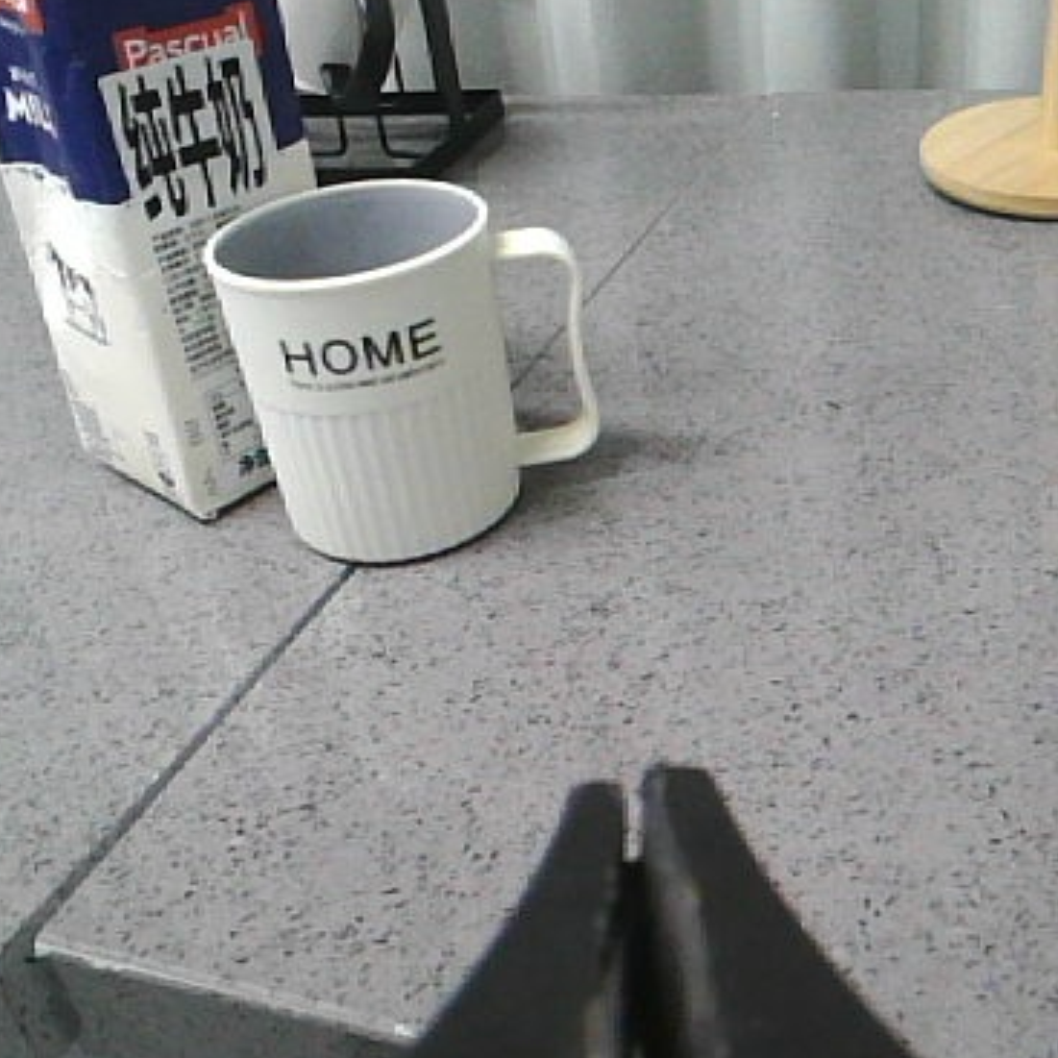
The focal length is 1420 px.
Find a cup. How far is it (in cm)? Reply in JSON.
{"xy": [353, 286], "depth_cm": 38.3}
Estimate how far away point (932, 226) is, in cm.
61.9
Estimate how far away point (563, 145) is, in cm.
76.9
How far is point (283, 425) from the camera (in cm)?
41.5
